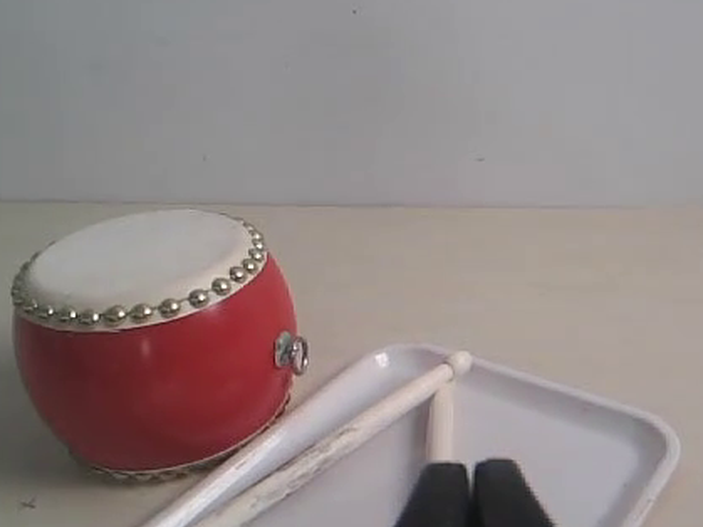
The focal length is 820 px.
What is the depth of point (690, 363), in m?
0.487
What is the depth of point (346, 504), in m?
0.395
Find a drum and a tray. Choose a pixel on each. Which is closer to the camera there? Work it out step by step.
Drum: at (148, 366), depth ≈ 37.7 cm
Tray: at (593, 445), depth ≈ 42.4 cm
Compare the depths: 37.7 < 42.4
Closer: drum
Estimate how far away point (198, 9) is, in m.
0.625
